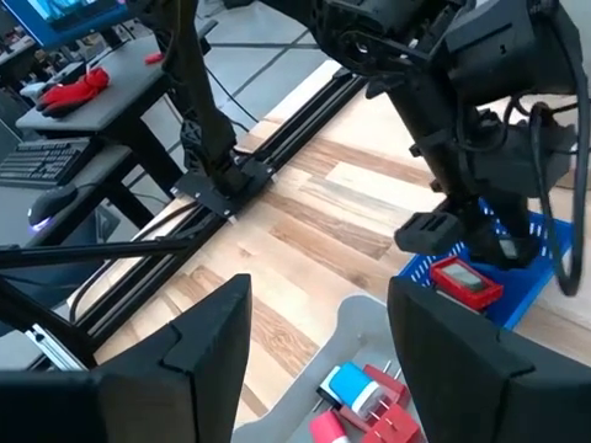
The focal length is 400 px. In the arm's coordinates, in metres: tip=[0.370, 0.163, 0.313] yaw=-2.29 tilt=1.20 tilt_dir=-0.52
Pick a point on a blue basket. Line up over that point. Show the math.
Blue basket: at (511, 277)
Where the gripper would land: below the image
Error right in the image: about 0.096 m
Error up in the image: about 0.196 m
Image right, in the arm's axes = (cos(yaw), sin(yaw)) = (cos(-2.29), sin(-2.29)) = (-0.659, -0.752)
Image up, in the arm's axes = (-sin(yaw), cos(yaw)) = (0.752, -0.659)
Move = error right * image right + error up * image up = 0.096 * (-0.659, -0.752) + 0.196 * (0.752, -0.659) = (0.084, -0.201) m
Goal = tip + move = (0.370, 0.163) + (0.084, -0.201) = (0.454, -0.038) m
Length of the move = sqrt(0.084^2 + (-0.201)^2) = 0.218 m
Lined up already (within 0.02 m)? 0.218 >= 0.02, so no
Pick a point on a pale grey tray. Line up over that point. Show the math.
Pale grey tray: at (361, 340)
Where the gripper would land: below the image
Error right in the image: about -0.071 m
Error up in the image: about 0.155 m
Image right, in the arm's axes = (cos(yaw), sin(yaw)) = (cos(-2.29), sin(-2.29)) = (-0.659, -0.752)
Image up, in the arm's axes = (-sin(yaw), cos(yaw)) = (0.752, -0.659)
Move = error right * image right + error up * image up = -0.071 * (-0.659, -0.752) + 0.155 * (0.752, -0.659) = (0.163, -0.049) m
Goal = tip + move = (0.370, 0.163) + (0.163, -0.049) = (0.533, 0.114) m
Length of the move = sqrt(0.163^2 + (-0.049)^2) = 0.170 m
Lined up already (within 0.02 m)? 0.170 >= 0.02, so no
